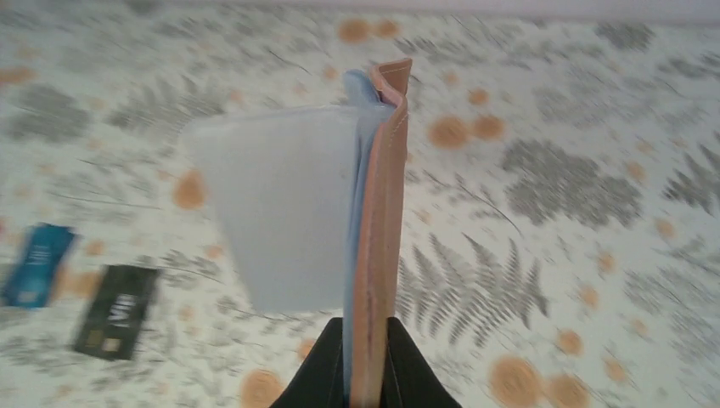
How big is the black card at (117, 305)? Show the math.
Physical size ≈ 8.9 cm
Endpoints: (100, 357), (131, 266)
Size in the image = √((131 - 100)² + (357 - 266)²) = 96 px
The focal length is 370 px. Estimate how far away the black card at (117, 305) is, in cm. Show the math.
Depth = focal length × physical size / size in the image = 370 × 8.9 / 96 = 34.3 cm
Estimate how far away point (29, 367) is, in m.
0.351
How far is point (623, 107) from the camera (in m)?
0.365
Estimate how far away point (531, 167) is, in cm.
35.6
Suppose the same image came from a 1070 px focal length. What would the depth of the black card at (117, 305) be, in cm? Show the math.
Depth = focal length × physical size / size in the image = 1070 × 8.9 / 96 = 99.2 cm
